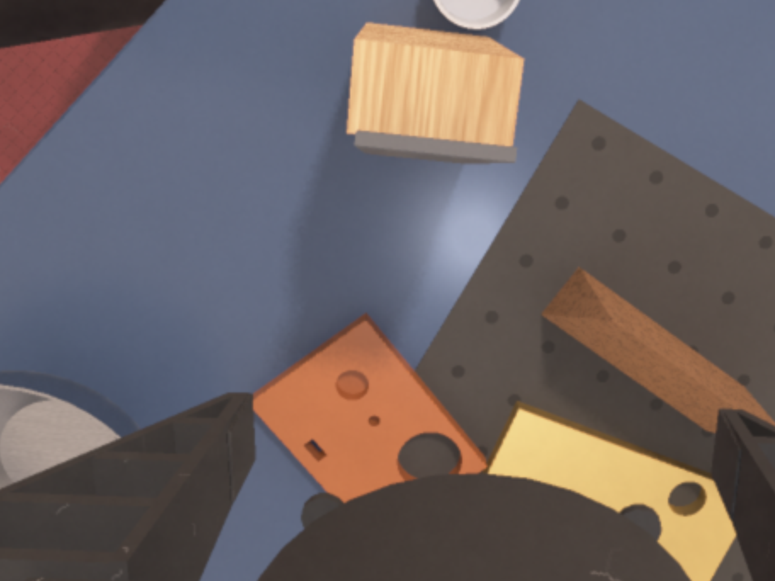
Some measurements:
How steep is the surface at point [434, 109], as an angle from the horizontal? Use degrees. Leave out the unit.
0

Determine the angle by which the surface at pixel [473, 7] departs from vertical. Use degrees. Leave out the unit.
90

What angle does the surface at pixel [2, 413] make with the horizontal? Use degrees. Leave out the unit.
43

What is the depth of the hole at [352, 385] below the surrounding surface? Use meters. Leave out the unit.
0.01

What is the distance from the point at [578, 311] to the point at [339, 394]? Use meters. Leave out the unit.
0.16

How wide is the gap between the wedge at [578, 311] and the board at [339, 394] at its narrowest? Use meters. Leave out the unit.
0.09

